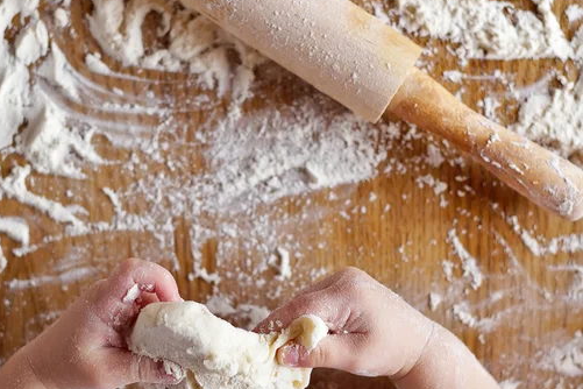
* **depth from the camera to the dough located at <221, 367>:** 54.9 centimetres.
